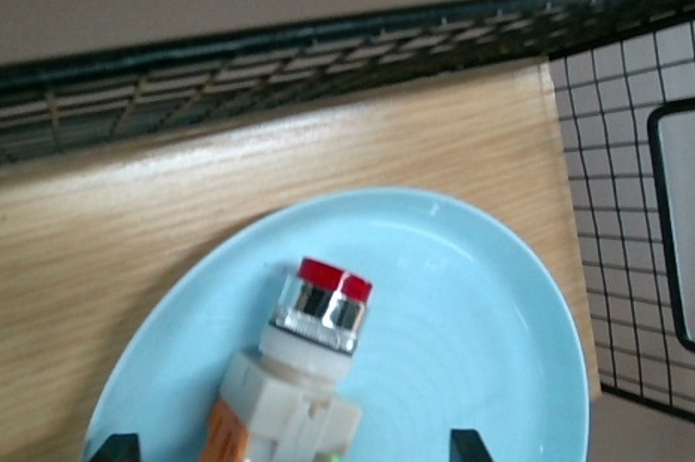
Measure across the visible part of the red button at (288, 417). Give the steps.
Actual size: about 4.1 cm
Opposite edges: (220, 391), (351, 441)
Apparent size = sqrt((351 - 220)^2 + (441 - 391)^2) = 140 px
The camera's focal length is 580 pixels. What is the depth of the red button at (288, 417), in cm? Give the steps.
Distance = focal length * actual size / apparent size = 580 * 4.1 / 140 = 17.0 cm
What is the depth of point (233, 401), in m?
0.165
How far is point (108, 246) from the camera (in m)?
0.168
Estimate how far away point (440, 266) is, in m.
0.208
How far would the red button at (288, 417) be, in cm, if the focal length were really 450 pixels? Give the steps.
Distance = focal length * actual size / apparent size = 450 * 4.1 / 140 = 13.2 cm
